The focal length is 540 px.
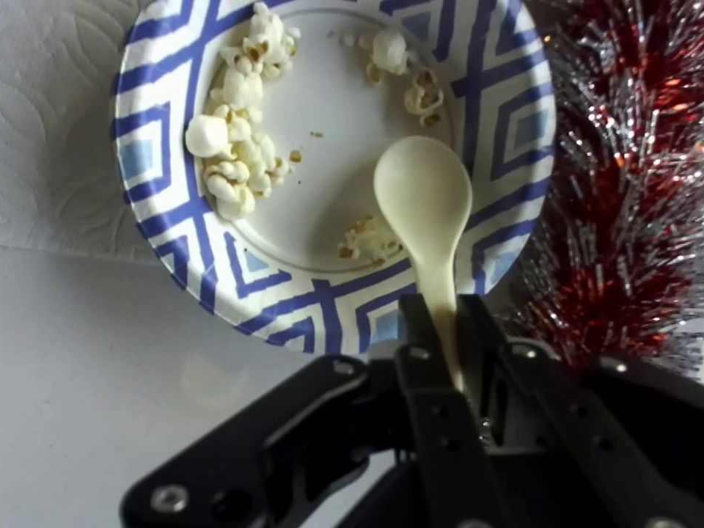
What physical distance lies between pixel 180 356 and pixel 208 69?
0.362 ft

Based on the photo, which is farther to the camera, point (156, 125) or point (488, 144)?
point (488, 144)

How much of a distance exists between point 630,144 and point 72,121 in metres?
0.201

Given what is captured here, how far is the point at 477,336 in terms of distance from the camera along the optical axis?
0.466 ft

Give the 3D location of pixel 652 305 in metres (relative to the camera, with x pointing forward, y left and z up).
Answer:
(0.200, -0.111, -0.015)

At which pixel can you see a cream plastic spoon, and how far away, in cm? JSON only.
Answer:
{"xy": [424, 186], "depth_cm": 17.9}

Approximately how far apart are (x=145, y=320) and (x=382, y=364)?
0.118 m

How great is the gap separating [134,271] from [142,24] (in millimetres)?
90

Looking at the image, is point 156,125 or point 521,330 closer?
point 156,125

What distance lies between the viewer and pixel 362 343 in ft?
0.598

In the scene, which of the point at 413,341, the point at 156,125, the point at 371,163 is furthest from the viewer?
the point at 371,163

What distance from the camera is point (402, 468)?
0.093m

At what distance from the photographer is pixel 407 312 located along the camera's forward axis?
6.08 inches

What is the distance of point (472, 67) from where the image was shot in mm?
197

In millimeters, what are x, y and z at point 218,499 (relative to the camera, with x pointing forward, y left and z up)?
(84, 21, -37)

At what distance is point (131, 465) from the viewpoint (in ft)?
0.716

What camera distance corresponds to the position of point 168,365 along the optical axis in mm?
215

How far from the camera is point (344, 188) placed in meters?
0.211
